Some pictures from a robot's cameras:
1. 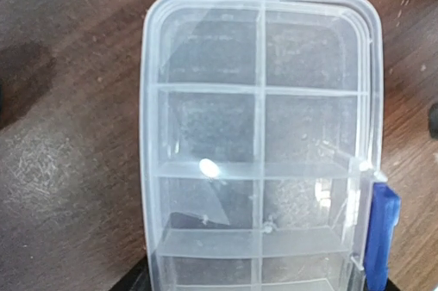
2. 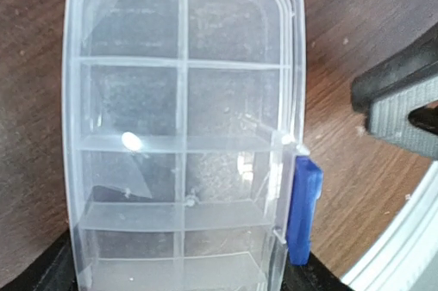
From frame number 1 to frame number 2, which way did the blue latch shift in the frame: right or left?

left

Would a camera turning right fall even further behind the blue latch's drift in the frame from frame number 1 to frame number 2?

yes

